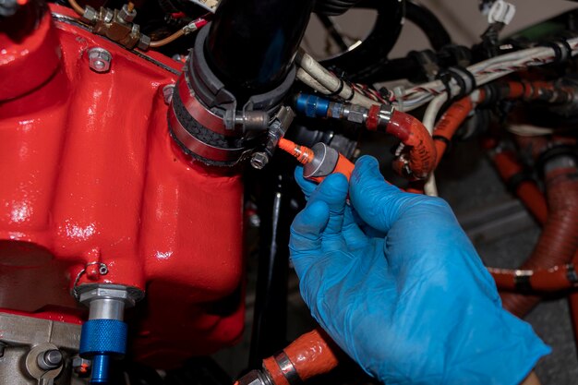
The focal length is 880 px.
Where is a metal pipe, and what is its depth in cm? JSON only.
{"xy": [107, 309], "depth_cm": 54.3}
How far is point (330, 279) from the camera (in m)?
0.574
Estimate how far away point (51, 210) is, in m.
0.529
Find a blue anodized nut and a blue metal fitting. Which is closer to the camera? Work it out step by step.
Blue anodized nut: at (312, 105), depth ≈ 60.0 cm
Blue metal fitting: at (102, 345), depth ≈ 53.6 cm
Compare the depths: 53.6 < 60.0
Closer to the camera: blue metal fitting
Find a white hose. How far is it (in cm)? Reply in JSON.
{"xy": [430, 127], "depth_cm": 65.3}
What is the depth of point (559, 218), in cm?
84.4
